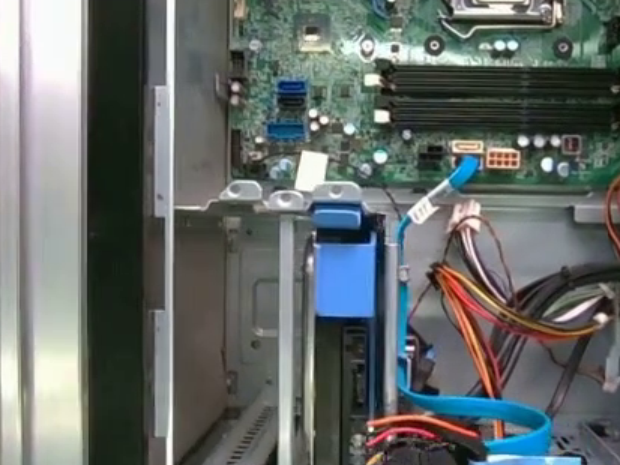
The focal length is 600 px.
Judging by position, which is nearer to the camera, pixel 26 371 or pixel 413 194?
pixel 413 194

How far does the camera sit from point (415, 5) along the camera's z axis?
347 mm

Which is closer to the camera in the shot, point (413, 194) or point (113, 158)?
point (113, 158)

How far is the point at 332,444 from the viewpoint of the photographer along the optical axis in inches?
8.58

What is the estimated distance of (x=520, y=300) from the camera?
0.311 metres

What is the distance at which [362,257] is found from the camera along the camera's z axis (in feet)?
0.695

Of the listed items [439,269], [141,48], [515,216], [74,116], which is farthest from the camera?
[74,116]

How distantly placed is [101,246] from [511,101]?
240mm

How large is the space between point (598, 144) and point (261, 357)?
0.241 metres

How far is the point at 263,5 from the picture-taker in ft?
1.173

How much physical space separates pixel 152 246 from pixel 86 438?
0.071m

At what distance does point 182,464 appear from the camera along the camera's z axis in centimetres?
29.3

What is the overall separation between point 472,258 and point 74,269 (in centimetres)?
25.0

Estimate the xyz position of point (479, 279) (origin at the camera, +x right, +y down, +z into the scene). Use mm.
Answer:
(95, 27, 324)

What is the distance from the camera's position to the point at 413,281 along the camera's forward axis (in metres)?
0.357

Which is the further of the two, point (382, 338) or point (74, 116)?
point (74, 116)

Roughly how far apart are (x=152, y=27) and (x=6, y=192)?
0.242m

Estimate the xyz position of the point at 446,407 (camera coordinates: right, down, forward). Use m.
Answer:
(0.060, 0.076, 0.252)

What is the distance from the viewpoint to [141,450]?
0.206 meters

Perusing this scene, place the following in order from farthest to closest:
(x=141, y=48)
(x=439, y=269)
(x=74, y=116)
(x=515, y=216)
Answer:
(x=74, y=116) > (x=515, y=216) > (x=439, y=269) > (x=141, y=48)

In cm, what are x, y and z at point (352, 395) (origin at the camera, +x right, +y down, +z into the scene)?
(1.6, 6.0, 21.8)

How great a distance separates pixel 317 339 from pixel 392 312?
3.0cm

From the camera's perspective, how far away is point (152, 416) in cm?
21.1
